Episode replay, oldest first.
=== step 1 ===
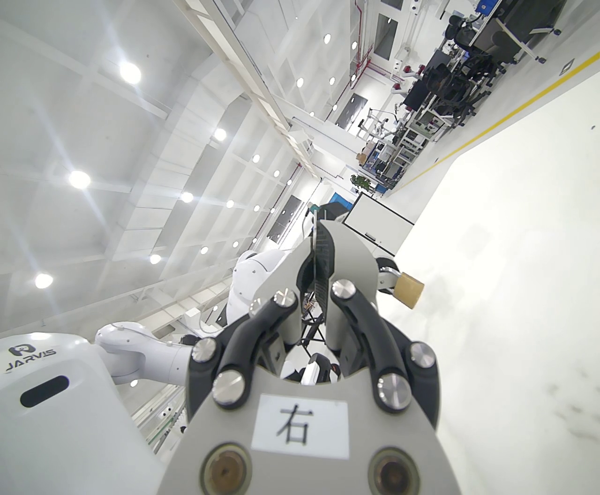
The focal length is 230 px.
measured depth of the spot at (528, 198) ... 0.27 metres
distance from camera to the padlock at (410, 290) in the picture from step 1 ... 0.34 metres
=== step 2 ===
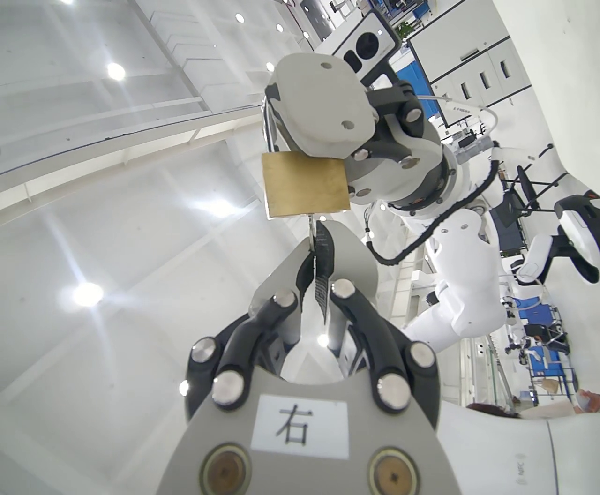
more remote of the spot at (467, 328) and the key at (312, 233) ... the spot at (467, 328)
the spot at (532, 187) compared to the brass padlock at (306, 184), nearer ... the brass padlock at (306, 184)
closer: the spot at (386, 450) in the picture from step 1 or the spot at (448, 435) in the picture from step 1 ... the spot at (386, 450) in the picture from step 1
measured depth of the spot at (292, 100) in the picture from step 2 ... 0.10 metres
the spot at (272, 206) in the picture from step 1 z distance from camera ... 7.40 metres
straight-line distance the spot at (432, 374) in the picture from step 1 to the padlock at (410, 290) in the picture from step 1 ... 0.29 metres
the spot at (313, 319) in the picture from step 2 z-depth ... 3.72 metres
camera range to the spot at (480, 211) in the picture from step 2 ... 0.30 metres
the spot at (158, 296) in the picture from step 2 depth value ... 2.44 metres
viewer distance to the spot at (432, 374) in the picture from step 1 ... 0.07 metres
